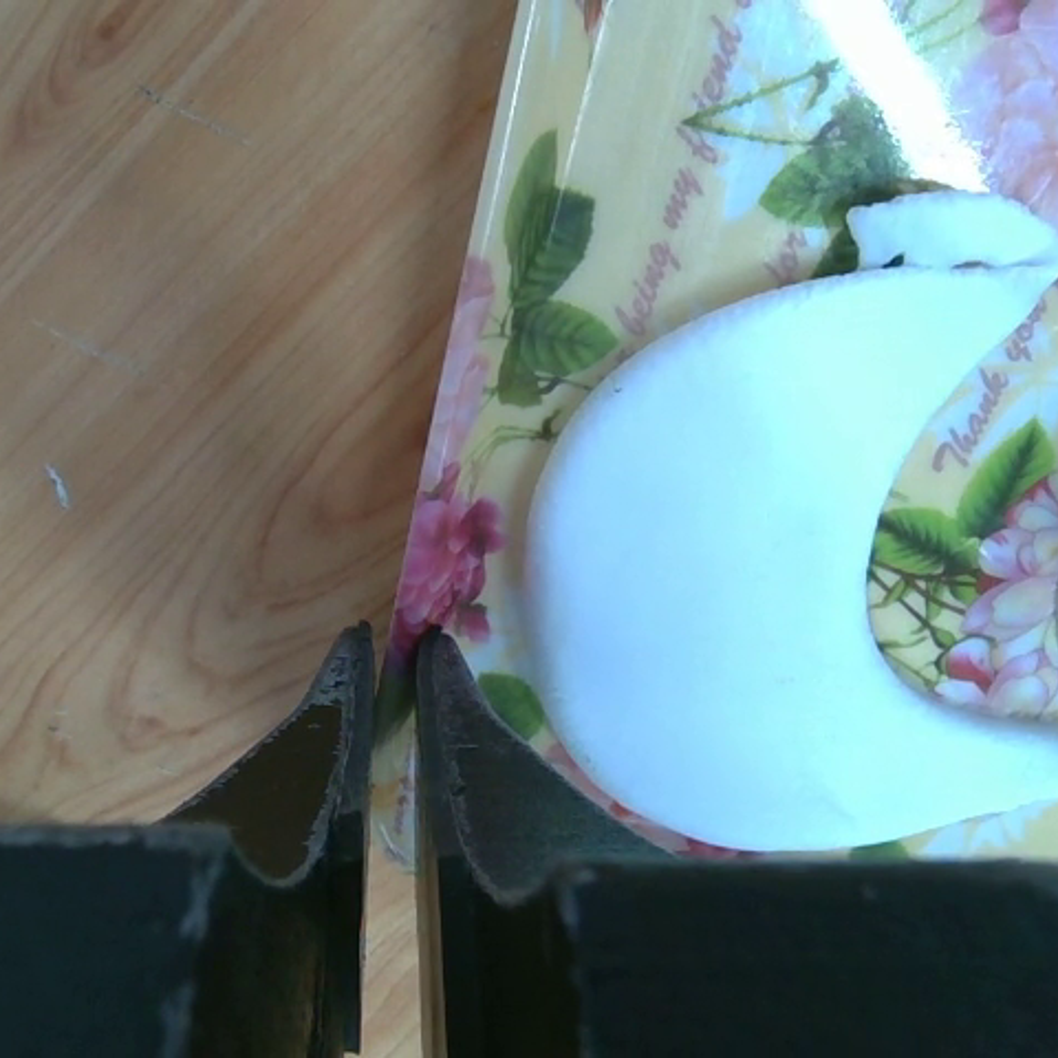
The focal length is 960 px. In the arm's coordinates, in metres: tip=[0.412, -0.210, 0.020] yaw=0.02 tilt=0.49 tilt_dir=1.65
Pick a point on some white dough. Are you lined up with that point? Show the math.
White dough: pixel (737, 715)
Going straight down, the gripper lands at: (399, 628)
Gap right in the picture ≈ 0.052 m
Gap up in the picture ≈ -0.006 m
Picture right, in the arm's axes = (cos(yaw), sin(yaw)) = (cos(0.02), sin(0.02)) = (1.000, 0.020)
Picture up, in the arm's axes = (-sin(yaw), cos(yaw)) = (-0.020, 1.000)
Move = gap right × picture right + gap up × picture up = 0.052 × (1.000, 0.020) + (-0.006) × (-0.020, 1.000) = (0.052, -0.005) m
Goal = tip + move = (0.412, -0.210) + (0.052, -0.005) = (0.464, -0.215) m
Distance to move = √(0.052² + (-0.005)²) = 0.052 m
Lined up (within 0.02 m)? 0.052 ≥ 0.02, so no
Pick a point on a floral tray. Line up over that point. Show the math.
Floral tray: pixel (710, 120)
Going straight down, the gripper lands at: (399, 628)
Gap right in the picture ≈ 0.038 m
Gap up in the picture ≈ 0.077 m
Picture right, in the arm's axes = (cos(yaw), sin(yaw)) = (cos(0.02), sin(0.02)) = (1.000, 0.020)
Picture up, in the arm's axes = (-sin(yaw), cos(yaw)) = (-0.020, 1.000)
Move = gap right × picture right + gap up × picture up = 0.038 × (1.000, 0.020) + 0.077 × (-0.020, 1.000) = (0.036, 0.078) m
Goal = tip + move = (0.412, -0.210) + (0.036, 0.078) = (0.448, -0.132) m
Distance to move = √(0.036² + 0.078²) = 0.086 m
Lined up before the move (within 0.02 m)? 0.086 ≥ 0.02, so no
